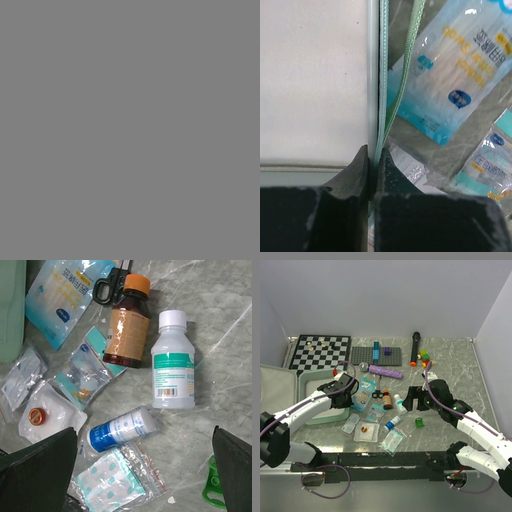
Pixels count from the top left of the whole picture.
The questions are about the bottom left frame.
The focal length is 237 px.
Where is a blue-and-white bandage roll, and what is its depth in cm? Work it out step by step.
Pixel: (121, 429)
Opposite edges: (117, 417), (126, 441)
Size in pixels = √((126 - 117)² + (441 - 417)²) = 26 px
Physical size ≈ 3.1 cm
Depth = focal length · physical size / size in pixels = 237 · 3.1 / 26 = 28.3 cm
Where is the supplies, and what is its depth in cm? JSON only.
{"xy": [145, 482], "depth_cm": 29.4}
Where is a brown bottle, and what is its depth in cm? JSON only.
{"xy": [126, 326], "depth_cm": 25.1}
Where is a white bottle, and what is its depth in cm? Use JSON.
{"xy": [172, 362], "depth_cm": 23.0}
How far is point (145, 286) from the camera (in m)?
0.257
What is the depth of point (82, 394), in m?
0.312
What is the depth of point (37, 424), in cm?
33.7
